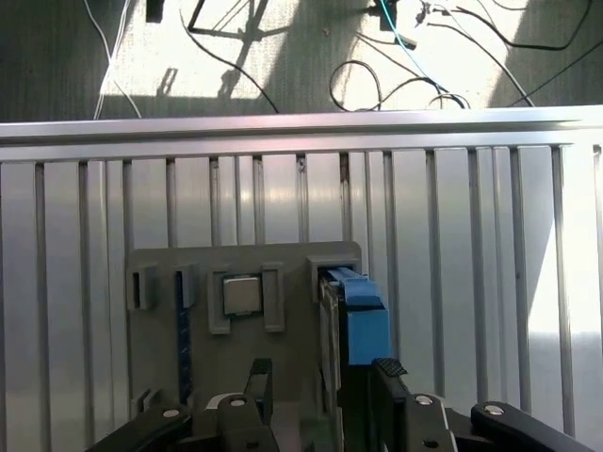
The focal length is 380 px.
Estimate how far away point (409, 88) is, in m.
1.20
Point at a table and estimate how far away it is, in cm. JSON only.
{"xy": [452, 283], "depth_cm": 34.6}
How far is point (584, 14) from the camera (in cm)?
122.6
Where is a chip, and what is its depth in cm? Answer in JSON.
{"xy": [242, 295], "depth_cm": 32.3}
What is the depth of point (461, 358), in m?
0.34
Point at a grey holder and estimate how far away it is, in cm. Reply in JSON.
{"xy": [284, 259], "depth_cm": 33.3}
